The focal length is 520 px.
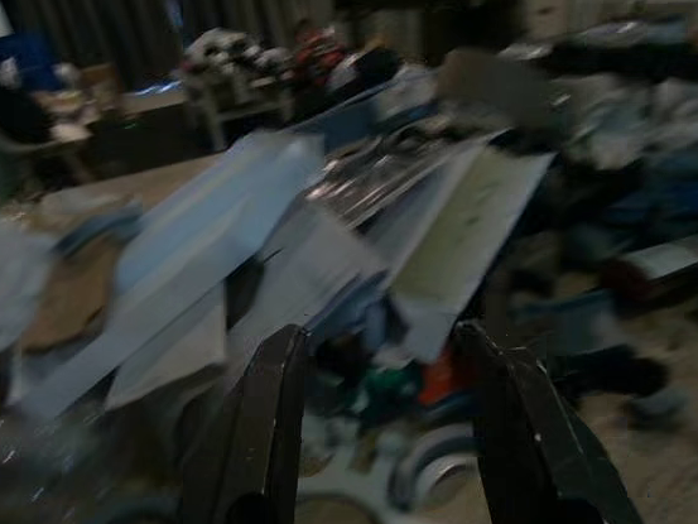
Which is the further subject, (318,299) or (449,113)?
(449,113)

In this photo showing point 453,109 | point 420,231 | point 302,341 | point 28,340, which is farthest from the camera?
point 453,109

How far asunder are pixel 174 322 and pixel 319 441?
0.09 meters

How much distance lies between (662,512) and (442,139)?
0.23m

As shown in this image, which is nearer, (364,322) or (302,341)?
(302,341)

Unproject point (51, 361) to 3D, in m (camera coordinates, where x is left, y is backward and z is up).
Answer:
(0.136, -0.235, -0.046)

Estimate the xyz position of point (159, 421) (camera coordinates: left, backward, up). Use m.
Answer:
(0.079, -0.214, -0.066)

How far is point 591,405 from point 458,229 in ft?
0.35

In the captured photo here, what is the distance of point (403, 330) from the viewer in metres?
0.25

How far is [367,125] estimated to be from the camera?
1.196 ft

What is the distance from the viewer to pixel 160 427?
214 mm

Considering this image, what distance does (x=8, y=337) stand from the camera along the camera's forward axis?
232 mm

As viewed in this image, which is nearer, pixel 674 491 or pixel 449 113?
pixel 674 491

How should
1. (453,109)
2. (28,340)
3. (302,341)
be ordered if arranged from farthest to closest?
(453,109), (28,340), (302,341)

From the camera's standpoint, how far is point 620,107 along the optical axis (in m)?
0.34

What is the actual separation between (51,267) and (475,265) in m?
0.22

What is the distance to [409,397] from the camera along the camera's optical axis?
0.778 feet

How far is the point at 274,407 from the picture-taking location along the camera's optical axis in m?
0.08

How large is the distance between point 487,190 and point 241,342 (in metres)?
0.16

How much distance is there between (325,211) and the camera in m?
0.26

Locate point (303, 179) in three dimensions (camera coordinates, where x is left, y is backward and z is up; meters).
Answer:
(0.023, -0.268, 0.042)

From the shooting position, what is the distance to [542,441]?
7.1cm

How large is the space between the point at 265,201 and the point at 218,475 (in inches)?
8.21
